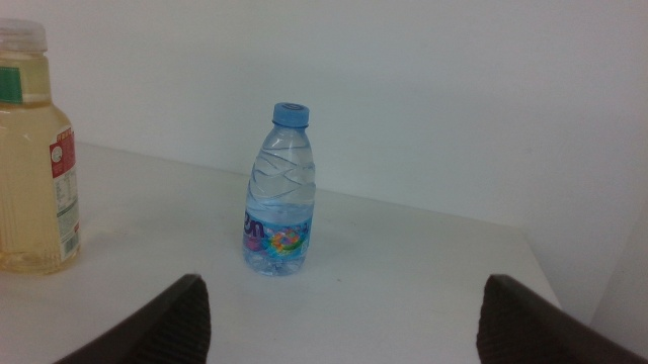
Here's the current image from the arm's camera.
The distance from the camera to the yellow-liquid bottle near 35,172 is 14 inches.
The direct distance between the spot at 148,118 and the yellow-liquid bottle near 35,172 works out to 13 inches.
Looking through the camera, the spot at 376,202 is about 27 inches away.
